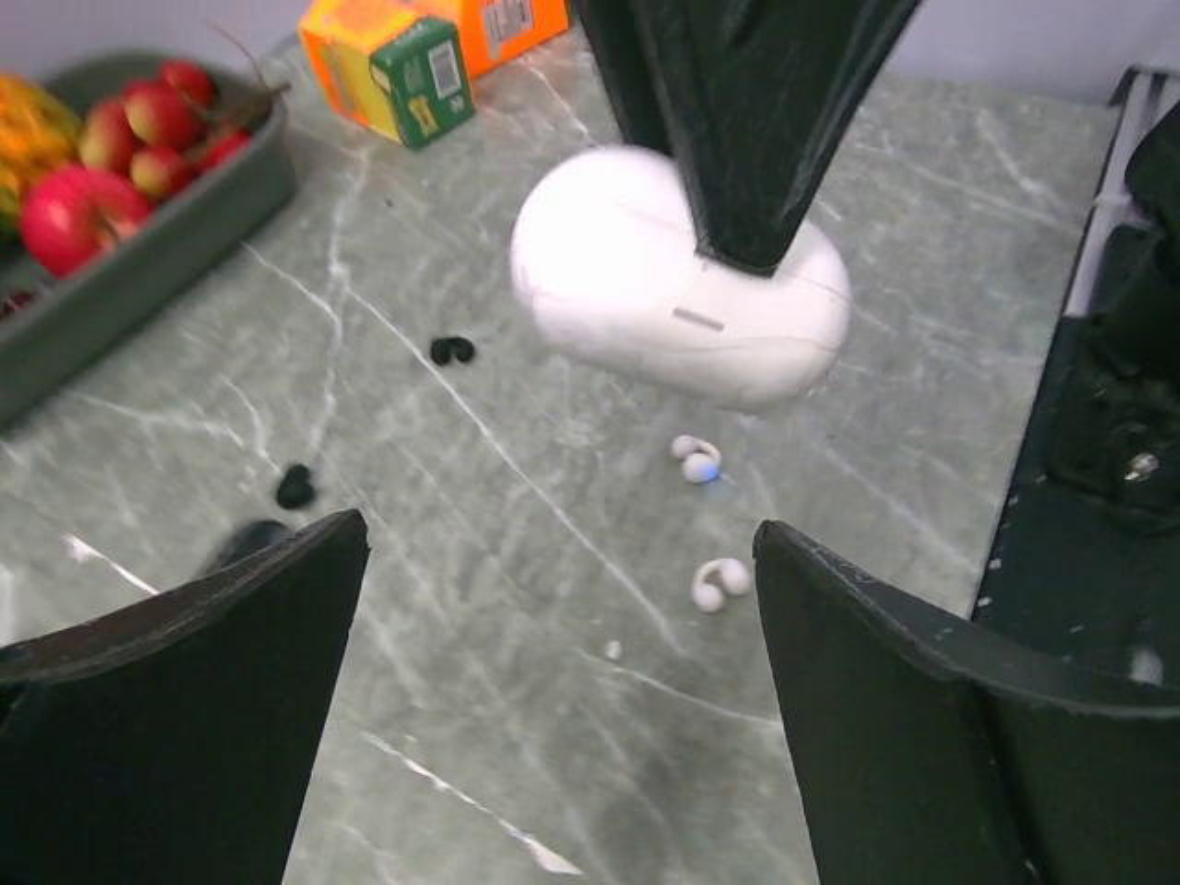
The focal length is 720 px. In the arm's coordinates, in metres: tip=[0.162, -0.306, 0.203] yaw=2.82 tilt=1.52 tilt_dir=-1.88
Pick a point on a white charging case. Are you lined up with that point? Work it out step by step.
White charging case: at (646, 277)
Where the gripper would land if lowered vertically: (609, 760)
Gap right in the image ~ 0.019 m
Gap up in the image ~ 0.021 m
Image right, in the arm's axes = (cos(yaw), sin(yaw)) = (cos(2.82), sin(2.82)) = (-0.949, 0.316)
Image up, in the arm's axes = (-sin(yaw), cos(yaw)) = (-0.316, -0.949)
Move = gap right * image right + gap up * image up = 0.019 * (-0.949, 0.316) + 0.021 * (-0.316, -0.949) = (-0.025, -0.014) m
New position = tip + move = (0.162, -0.306) + (-0.025, -0.014) = (0.137, -0.320) m
Length of the move = sqrt((-0.025)**2 + (-0.014)**2) = 0.029 m
Lined up (within 0.02 m)? 0.029 >= 0.02, so no
